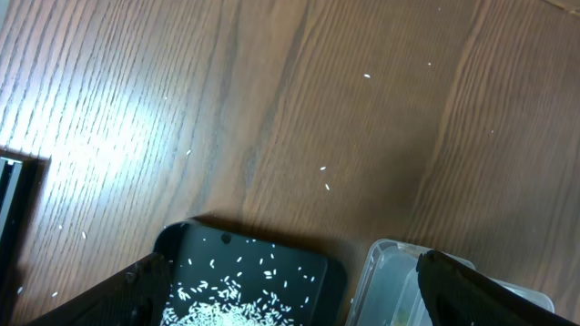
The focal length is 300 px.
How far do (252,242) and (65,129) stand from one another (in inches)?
8.45

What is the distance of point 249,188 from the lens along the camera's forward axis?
12.44 inches

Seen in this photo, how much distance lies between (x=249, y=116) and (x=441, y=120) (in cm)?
22.5

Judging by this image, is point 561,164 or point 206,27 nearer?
point 206,27

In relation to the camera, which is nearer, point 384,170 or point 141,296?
point 141,296

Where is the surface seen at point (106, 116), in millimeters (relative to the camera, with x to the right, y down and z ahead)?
(-180, -46, 290)

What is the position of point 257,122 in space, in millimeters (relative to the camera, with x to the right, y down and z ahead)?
(-35, -43, 314)

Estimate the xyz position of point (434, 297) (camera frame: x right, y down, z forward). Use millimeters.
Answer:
(43, 40, 86)

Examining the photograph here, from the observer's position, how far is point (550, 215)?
0.382 metres

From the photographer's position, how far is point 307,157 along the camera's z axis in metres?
0.325

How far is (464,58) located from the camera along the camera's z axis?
35.0 centimetres

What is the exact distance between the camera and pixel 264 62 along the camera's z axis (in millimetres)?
312

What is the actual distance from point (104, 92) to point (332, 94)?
9.13 inches

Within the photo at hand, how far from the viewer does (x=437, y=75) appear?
13.58 inches

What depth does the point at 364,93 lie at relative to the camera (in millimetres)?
332

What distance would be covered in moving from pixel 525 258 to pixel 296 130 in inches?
13.56

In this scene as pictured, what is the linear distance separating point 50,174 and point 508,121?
1.688 ft

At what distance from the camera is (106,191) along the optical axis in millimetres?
293

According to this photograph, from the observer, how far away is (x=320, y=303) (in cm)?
33.3

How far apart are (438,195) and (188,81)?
0.312 metres

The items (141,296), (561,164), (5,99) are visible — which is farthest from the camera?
(561,164)

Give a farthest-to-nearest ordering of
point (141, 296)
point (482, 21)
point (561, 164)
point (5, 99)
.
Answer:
point (561, 164) → point (482, 21) → point (5, 99) → point (141, 296)

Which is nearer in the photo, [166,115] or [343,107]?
[166,115]
